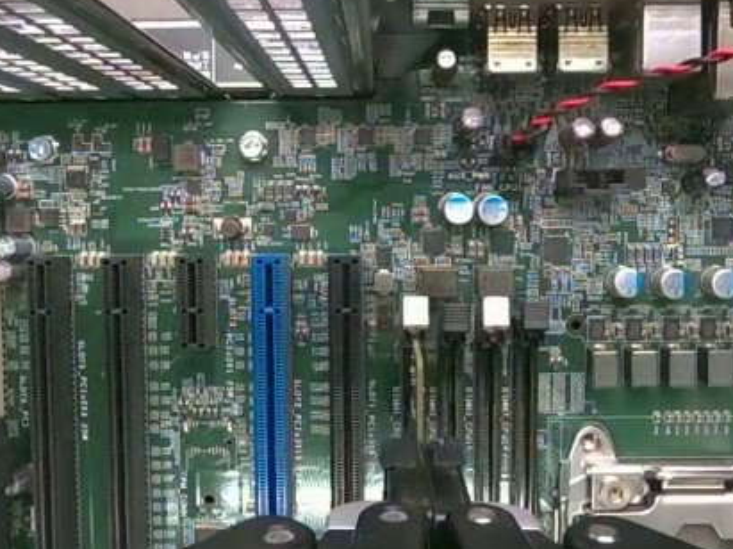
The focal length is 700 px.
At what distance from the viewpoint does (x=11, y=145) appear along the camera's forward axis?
0.641 ft

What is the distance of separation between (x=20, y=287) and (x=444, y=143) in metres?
0.125

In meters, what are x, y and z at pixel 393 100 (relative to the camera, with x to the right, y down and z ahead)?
(0.007, -0.048, 0.191)

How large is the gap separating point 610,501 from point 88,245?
16.0 centimetres

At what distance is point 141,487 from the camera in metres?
0.200

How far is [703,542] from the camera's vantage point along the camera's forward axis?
19.4cm

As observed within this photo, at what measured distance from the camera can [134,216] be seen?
196mm

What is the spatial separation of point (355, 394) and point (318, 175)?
6.1 cm

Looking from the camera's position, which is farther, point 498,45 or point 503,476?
point 503,476

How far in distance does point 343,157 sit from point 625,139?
77 mm

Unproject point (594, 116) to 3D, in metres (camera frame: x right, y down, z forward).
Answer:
(0.062, -0.043, 0.187)

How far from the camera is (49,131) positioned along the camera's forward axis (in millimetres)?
195

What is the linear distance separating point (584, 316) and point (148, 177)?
0.126 meters

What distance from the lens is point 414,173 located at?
192mm

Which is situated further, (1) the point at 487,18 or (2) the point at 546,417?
(2) the point at 546,417

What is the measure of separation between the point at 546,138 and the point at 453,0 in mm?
49

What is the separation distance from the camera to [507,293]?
0.607 ft

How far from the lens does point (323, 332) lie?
0.644 feet

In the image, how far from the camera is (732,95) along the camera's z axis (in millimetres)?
159

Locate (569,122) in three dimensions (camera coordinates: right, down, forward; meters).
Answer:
(0.054, -0.041, 0.185)
